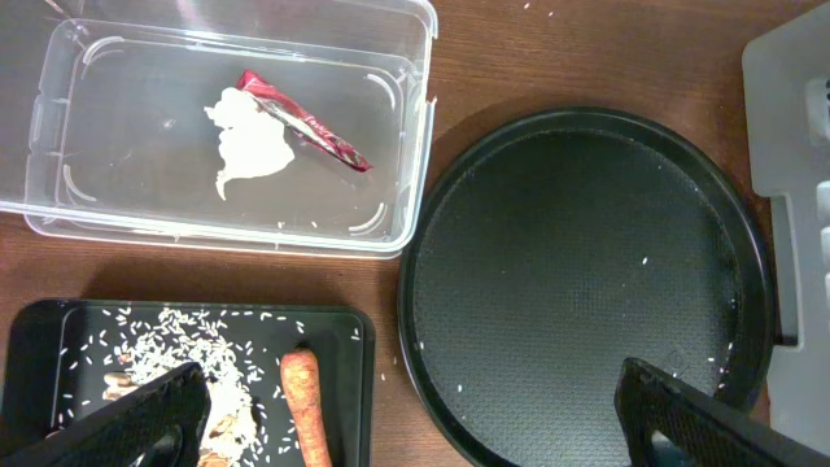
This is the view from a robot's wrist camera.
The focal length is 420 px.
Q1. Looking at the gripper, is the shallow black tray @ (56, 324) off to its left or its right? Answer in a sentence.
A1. The answer is left.

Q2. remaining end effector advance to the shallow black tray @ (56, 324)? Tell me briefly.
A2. Estimated 199 millimeters.

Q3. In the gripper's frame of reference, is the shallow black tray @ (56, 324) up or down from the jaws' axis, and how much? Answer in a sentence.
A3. Go 143 millimeters down.

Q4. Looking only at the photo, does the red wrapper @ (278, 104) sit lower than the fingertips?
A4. No.

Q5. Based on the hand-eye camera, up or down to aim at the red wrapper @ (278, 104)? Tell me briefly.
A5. Direction: up.

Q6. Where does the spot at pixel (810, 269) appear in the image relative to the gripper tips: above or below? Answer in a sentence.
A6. In the image, the spot at pixel (810, 269) is above the gripper tips.

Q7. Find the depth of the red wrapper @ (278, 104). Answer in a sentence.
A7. It's roughly 352 millimeters from the lens.

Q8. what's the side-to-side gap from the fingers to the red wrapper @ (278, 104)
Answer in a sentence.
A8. I'd say 115 millimeters left.

